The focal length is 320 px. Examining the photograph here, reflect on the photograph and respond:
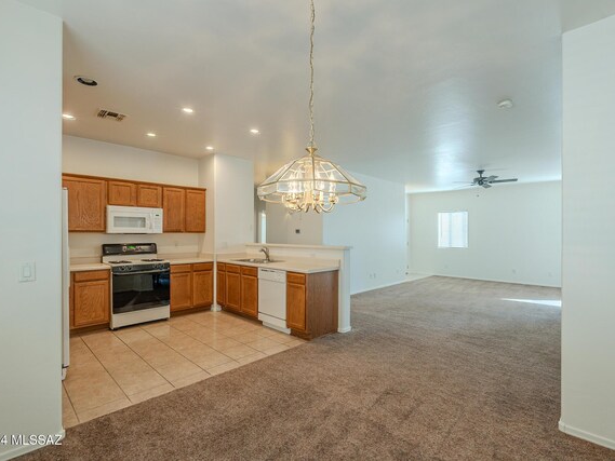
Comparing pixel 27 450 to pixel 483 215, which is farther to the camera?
pixel 483 215

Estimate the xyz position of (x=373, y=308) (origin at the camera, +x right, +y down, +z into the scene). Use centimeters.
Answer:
(126, 148, 595)

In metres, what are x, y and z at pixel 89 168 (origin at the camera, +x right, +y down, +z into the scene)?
(-3.36, -0.95, 4.93)

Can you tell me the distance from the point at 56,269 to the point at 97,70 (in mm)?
1822

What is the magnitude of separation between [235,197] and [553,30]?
4987mm

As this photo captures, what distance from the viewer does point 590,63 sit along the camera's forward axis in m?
2.14

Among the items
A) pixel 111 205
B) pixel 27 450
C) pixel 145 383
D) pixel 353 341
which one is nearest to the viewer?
pixel 27 450

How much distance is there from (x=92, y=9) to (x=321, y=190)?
190cm

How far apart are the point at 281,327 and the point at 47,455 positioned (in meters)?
2.74

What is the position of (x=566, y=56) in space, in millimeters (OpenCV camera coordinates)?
(1872, -1254, 2235)

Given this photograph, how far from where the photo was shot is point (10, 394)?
201 cm

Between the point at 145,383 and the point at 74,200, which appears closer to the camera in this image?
the point at 145,383

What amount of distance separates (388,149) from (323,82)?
8.87 ft

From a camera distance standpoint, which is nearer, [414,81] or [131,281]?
[414,81]

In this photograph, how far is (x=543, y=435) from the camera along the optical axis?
2.18 metres

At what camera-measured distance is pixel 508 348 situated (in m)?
3.90

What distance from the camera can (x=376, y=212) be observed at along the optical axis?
829 cm

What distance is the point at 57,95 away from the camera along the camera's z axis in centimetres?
222

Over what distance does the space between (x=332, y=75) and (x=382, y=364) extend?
296cm

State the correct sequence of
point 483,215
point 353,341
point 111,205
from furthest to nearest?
point 483,215 > point 111,205 > point 353,341

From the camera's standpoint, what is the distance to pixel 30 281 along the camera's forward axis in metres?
2.10

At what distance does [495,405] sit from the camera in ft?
8.46

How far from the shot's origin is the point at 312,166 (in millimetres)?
2045
